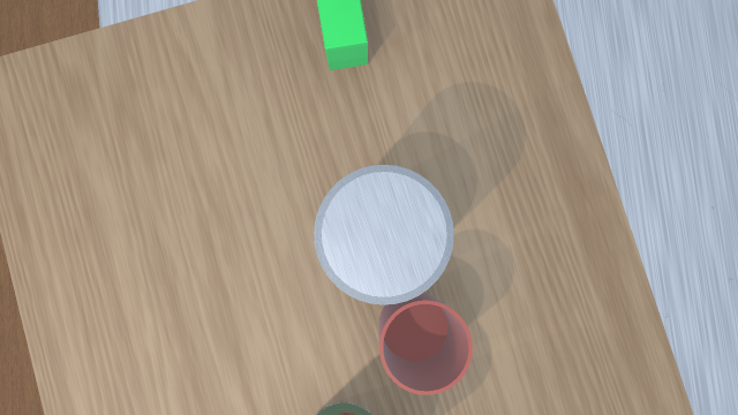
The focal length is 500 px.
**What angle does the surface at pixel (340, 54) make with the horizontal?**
90 degrees

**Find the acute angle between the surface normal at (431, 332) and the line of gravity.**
0 degrees

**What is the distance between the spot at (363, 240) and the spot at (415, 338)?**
5 inches

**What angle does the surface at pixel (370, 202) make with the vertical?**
90 degrees

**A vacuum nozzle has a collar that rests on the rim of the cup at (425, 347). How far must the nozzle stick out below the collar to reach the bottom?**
3 inches

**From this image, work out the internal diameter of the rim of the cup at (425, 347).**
2 inches

